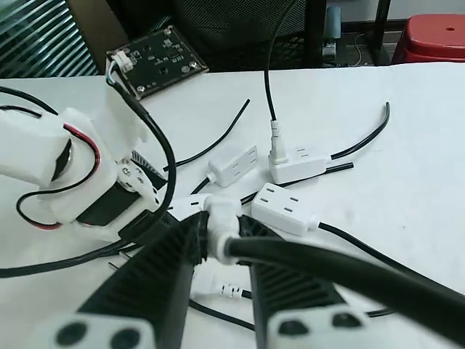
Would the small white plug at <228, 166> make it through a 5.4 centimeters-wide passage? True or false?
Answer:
True
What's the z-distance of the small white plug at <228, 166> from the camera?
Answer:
29.1 centimeters.
